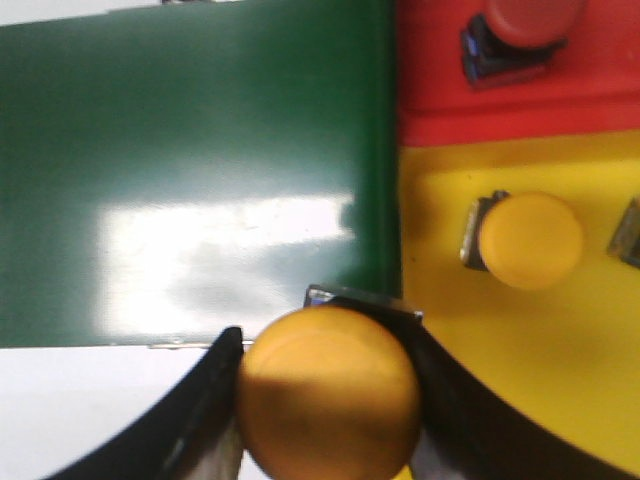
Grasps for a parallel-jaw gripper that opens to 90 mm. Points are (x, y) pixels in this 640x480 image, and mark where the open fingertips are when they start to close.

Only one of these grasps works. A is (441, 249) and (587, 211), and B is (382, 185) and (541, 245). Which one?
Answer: A

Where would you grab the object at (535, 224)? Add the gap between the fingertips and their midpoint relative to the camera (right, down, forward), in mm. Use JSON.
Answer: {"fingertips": [[502, 303], [526, 168]], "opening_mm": 59, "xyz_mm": [86, 3, 215]}

